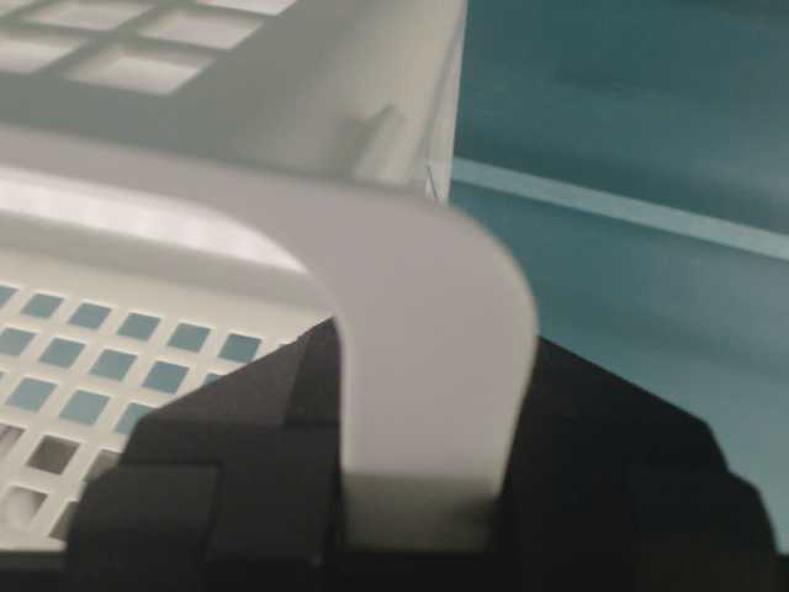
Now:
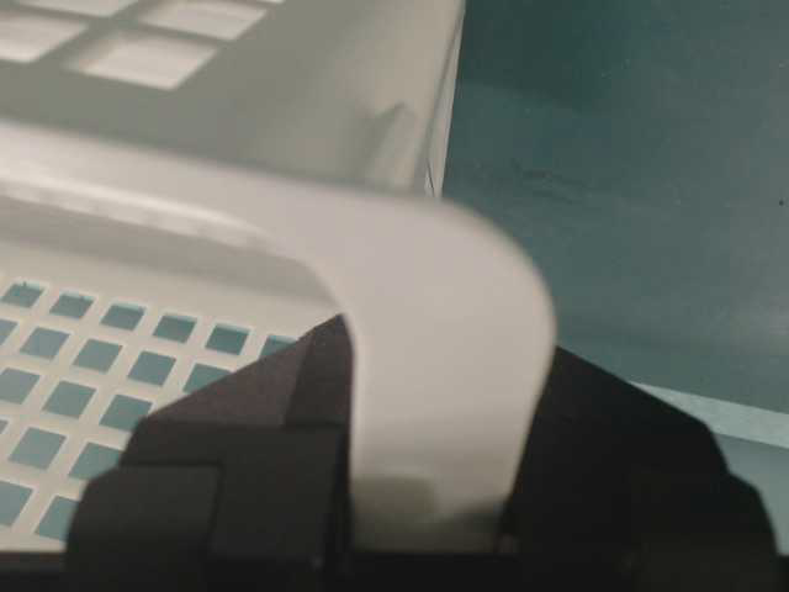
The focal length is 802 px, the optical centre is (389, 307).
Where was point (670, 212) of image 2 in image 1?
[659, 97]
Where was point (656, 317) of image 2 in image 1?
[651, 159]
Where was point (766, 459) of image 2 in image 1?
[711, 254]
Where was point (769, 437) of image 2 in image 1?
[713, 238]
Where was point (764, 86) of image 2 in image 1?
[705, 31]
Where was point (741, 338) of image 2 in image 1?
[696, 173]
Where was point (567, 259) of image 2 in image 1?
[606, 124]
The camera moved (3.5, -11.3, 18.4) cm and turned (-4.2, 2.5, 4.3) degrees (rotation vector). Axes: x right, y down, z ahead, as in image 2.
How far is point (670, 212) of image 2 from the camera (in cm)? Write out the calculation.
Match in image 1: (659, 97)
Lens distortion: small
With the camera's turn undone = (659, 97) rotated by (4.2, -2.5, -4.3) degrees = (608, 17)
Shift in y = 17 - 212 = -195 px
Pixels from centre = 17 - 307 = -290 px
Depth = (focal length · move down - pixels from centre · move ahead) / shift = (802 · (-11.3) - (-290) · 18.4) / (-195) = (-9062.6 - (-5336)) / (-195) = -3726.6 / (-195) = 19.1 cm
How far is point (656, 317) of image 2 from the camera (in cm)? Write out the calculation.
Match in image 1: (651, 159)
Lens distortion: small
With the camera's turn undone = (651, 159) rotated by (4.2, -2.5, -4.3) degrees = (603, 81)
Shift in y = 81 - 317 = -236 px
Pixels from centre = 81 - 307 = -226 px
Depth = (focal length · move down - pixels from centre · move ahead) / shift = (802 · (-11.3) - (-226) · 18.4) / (-236) = (-9062.6 - (-4158.4)) / (-236) = -4904.2 / (-236) = 20.8 cm
